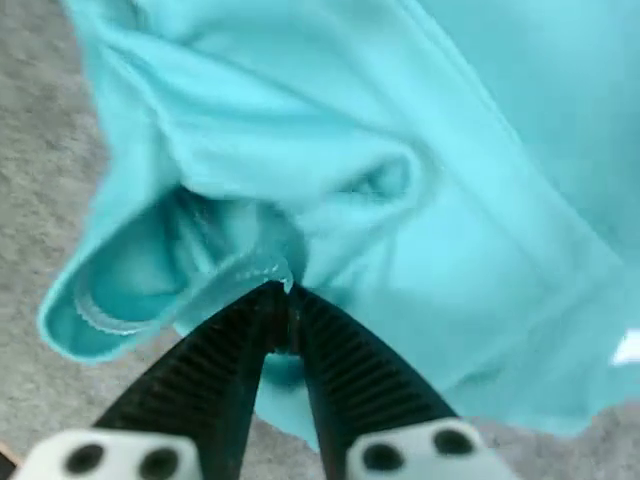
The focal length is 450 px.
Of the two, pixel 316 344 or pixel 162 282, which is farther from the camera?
pixel 162 282

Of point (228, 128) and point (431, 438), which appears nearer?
point (431, 438)

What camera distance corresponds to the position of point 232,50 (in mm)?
107

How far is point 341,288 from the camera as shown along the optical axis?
0.13 metres

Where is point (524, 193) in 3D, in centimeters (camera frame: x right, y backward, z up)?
(5.3, -11.5, 1.0)

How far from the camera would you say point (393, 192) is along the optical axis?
0.12m

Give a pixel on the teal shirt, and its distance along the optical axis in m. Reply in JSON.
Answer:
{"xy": [451, 200], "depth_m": 0.118}

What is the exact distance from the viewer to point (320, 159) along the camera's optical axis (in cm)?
11.0

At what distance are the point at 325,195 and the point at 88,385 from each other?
0.404ft

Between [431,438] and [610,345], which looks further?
[610,345]

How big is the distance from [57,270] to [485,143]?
13.5 cm

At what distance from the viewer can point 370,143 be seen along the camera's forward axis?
0.361ft

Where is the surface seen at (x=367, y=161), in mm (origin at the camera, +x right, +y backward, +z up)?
(13, -111, 18)

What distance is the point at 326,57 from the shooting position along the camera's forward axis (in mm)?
107

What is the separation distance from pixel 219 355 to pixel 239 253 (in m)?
0.04

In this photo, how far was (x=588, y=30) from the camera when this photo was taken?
4.15 inches

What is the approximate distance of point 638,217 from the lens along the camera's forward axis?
11.8 centimetres
